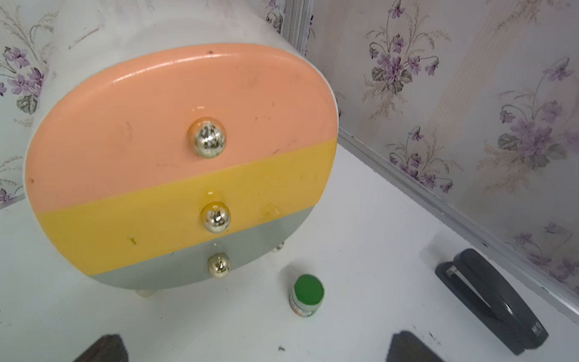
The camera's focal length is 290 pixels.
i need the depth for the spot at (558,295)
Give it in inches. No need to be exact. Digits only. 17
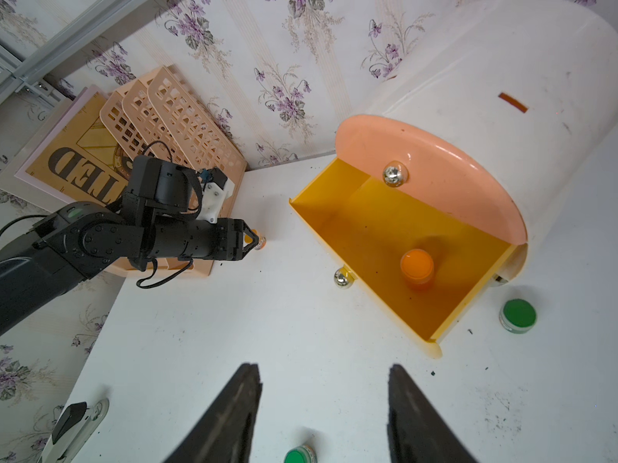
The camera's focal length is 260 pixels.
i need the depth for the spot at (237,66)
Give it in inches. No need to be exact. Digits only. 20
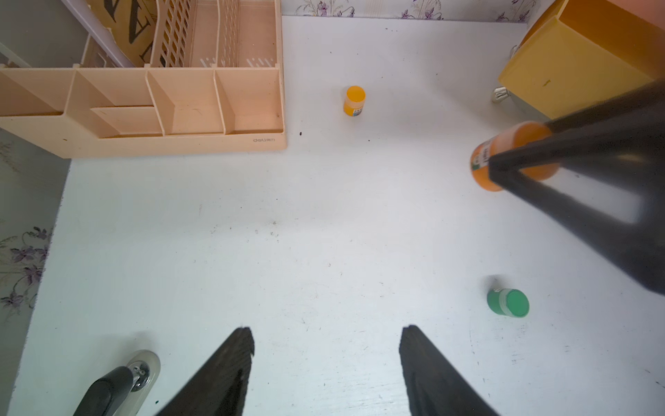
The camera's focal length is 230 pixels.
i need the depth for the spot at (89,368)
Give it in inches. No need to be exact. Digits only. 11
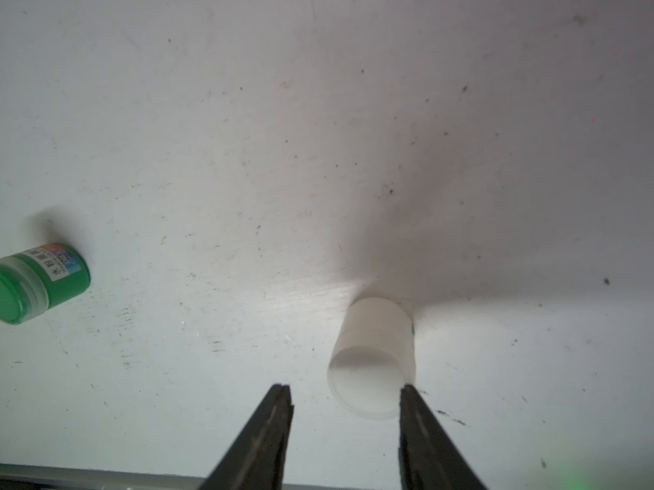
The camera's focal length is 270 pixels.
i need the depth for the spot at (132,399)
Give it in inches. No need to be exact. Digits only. 8
